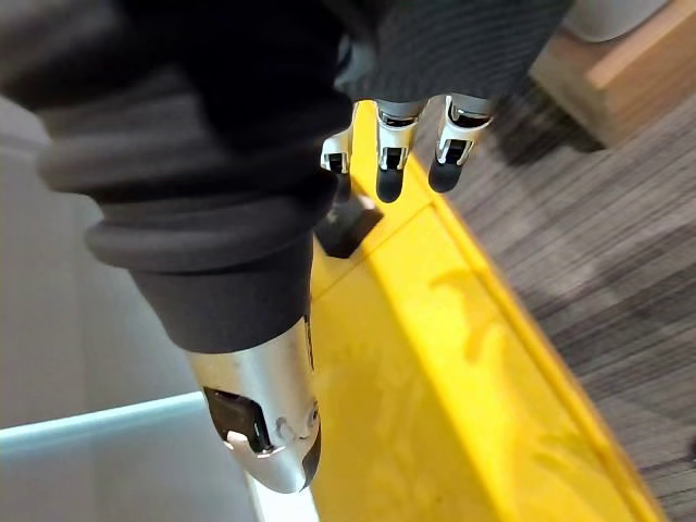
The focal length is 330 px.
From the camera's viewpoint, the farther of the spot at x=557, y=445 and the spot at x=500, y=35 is the spot at x=557, y=445.
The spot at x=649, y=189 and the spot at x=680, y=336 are 8.5 inches apart.
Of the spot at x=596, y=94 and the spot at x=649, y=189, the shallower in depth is the spot at x=596, y=94.
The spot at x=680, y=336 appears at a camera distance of 17.9 inches.
